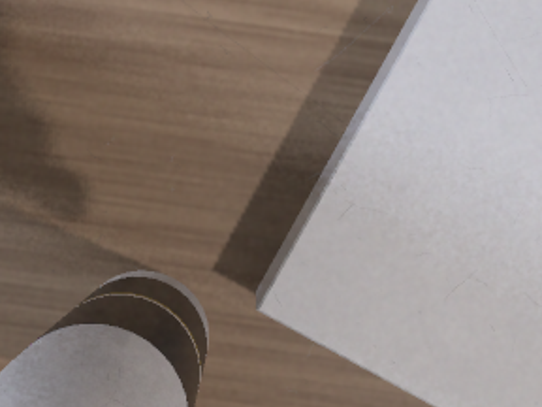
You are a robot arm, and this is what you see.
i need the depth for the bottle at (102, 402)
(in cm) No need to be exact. about 17 cm
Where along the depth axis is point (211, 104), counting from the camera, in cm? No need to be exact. about 29 cm
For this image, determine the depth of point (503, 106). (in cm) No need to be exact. about 26 cm
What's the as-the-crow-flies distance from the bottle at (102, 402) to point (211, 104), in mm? about 148 mm
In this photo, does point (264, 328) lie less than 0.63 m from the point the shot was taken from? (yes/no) yes
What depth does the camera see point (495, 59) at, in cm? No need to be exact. about 26 cm
